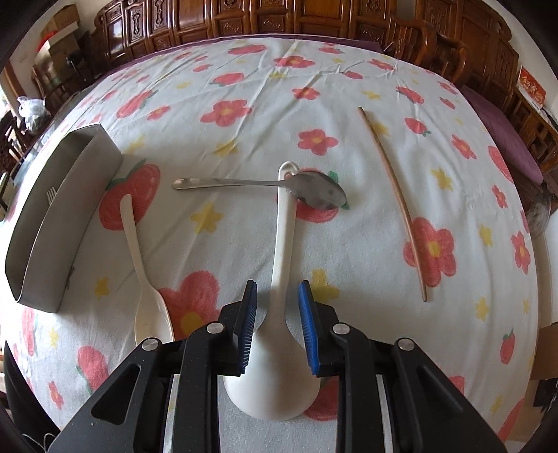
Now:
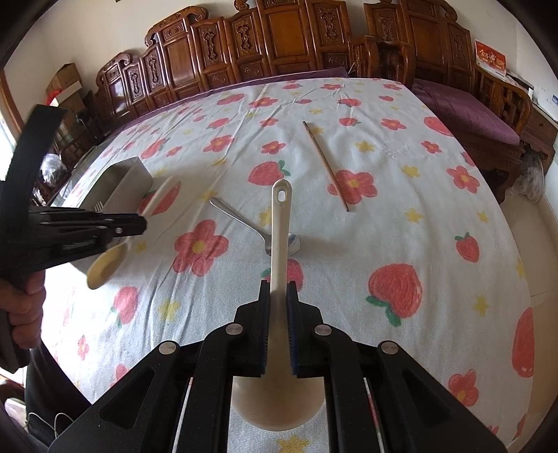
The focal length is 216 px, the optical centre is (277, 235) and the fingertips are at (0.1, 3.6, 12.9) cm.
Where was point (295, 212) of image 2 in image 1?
[357, 289]
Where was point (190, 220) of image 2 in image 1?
[174, 263]
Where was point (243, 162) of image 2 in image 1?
[267, 159]
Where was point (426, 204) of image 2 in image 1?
[493, 290]
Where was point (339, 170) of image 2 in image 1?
[417, 218]
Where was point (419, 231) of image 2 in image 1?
[482, 331]
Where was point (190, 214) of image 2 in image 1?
[175, 249]
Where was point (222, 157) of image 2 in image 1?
[231, 139]
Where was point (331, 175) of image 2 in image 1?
[408, 225]
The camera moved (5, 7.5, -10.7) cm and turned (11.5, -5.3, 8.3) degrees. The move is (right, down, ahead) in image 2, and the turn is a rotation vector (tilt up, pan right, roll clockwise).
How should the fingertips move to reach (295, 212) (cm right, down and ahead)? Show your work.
Match in image 1: (357, 289)
Lens distortion: small
With the camera's turn undone = (357, 289) rotated by (-11.5, 5.3, -8.3) degrees = (399, 326)
Parallax in y = 326 − 212 = 114 px
Pixels from centre = 326 − 235 = 91 px
Depth = (focal length × move down − pixels from centre × move ahead) / parallax = (216 × 7.5 − 91 × (-10.7)) / 114 = (1620 − (-973.7)) / 114 = 2593.7 / 114 = 22.8 cm
Right of the camera = (x − centre x) × depth / focal length = (295 − 277) × 22.8 / 216 = 1.9 cm
Down from the camera = (y − centre y) × depth / focal length = (212 − 235) × 22.8 / 216 = -2.4 cm
Offset = (right, down, depth) − fingertips = (1.9, -2.4, 22.8) − (0.1, 3.6, 12.9) = (1.8, -6.0, 9.9) cm
Between the fingers? no
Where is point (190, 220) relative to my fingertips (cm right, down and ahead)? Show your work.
Match in image 1: (174, 263)
Lens distortion: small
With the camera's turn undone = (174, 263) rotated by (-11.5, 5.3, -8.3) degrees = (201, 320)
Parallax in y = 320 − 220 = 100 px
Pixels from centre = 320 − 235 = 85 px
Depth = (focal length × move down − pixels from centre × move ahead) / parallax = (216 × 7.5 − 85 × (-10.7)) / 100 = (1620 − (-909.5)) / 100 = 2529.5 / 100 = 25.3 cm
Right of the camera ≈ -10.9 cm
Down from the camera ≈ -1.8 cm
Offset = (right, down, depth) − fingertips = (-10.9, -1.8, 25.3) − (0.1, 3.6, 12.9) = (-11.0, -5.4, 12.4) cm
Between the fingers? no
